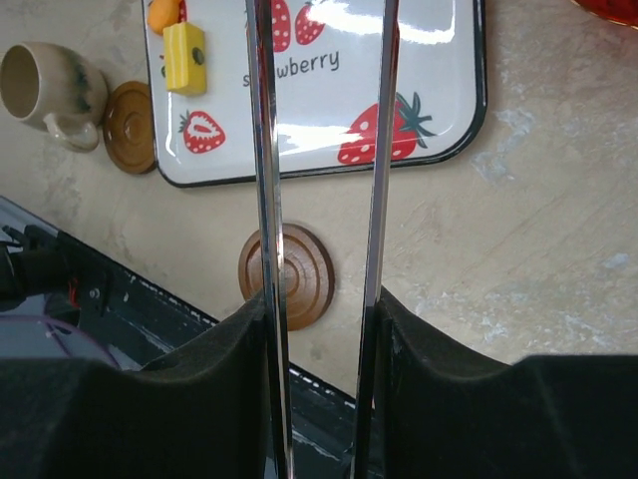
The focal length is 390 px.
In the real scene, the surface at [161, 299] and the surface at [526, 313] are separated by 0.408 metres, point to point.
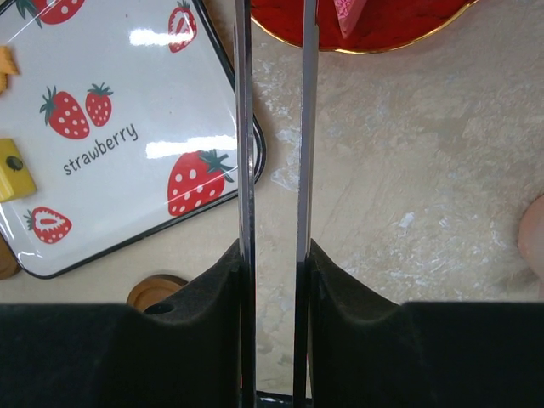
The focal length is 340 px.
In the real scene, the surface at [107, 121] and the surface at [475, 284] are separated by 0.387 metres, point to point.
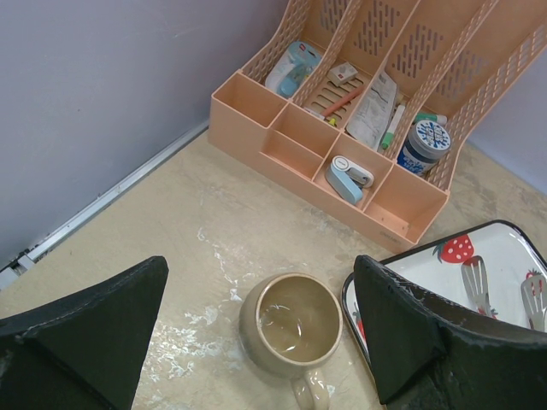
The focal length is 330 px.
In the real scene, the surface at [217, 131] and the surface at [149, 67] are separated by 0.113 metres, point to point.
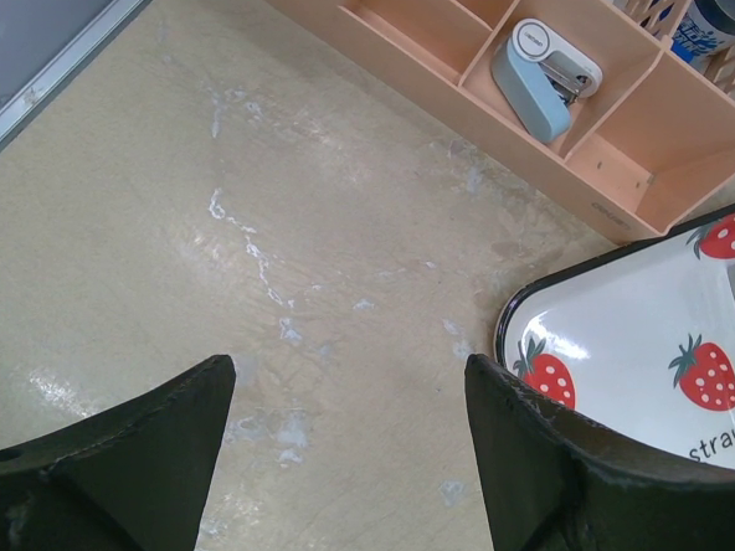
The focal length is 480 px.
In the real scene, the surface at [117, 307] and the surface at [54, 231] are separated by 0.055 metres, point to point.
